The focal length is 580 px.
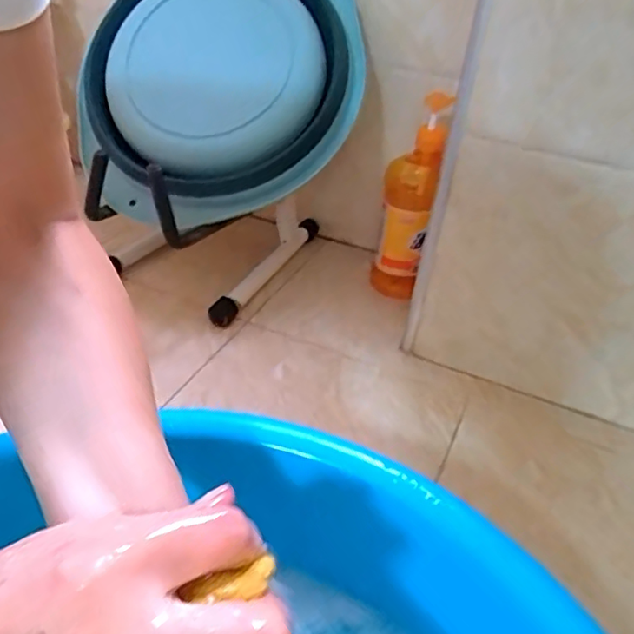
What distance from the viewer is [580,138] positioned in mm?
521

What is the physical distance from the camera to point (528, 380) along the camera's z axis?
686 mm

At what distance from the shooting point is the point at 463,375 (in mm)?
713

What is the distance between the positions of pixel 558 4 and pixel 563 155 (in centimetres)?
12.6

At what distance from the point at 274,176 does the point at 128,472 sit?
484 millimetres

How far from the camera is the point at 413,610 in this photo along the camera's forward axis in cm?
36.1

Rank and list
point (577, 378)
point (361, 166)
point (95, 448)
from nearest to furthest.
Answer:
point (95, 448)
point (577, 378)
point (361, 166)

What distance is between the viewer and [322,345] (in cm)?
75.1

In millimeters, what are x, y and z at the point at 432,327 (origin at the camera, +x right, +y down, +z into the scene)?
(140, 13, 711)

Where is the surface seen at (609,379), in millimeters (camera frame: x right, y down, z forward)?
(321, 68, 645)

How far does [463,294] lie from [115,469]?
502 mm

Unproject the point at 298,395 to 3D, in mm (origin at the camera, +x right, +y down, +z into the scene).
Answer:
(-22, 93, 692)

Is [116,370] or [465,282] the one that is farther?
[465,282]

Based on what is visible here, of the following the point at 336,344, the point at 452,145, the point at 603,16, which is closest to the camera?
the point at 603,16

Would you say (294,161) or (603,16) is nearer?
(603,16)

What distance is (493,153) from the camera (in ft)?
1.83

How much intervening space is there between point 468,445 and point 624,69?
0.39 meters

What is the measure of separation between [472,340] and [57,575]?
1.957 feet

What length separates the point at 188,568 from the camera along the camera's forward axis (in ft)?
0.59

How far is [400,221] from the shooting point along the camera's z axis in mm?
768

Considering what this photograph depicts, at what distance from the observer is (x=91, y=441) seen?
0.26 m

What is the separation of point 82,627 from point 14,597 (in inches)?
0.98

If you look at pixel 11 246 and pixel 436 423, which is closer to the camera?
pixel 11 246
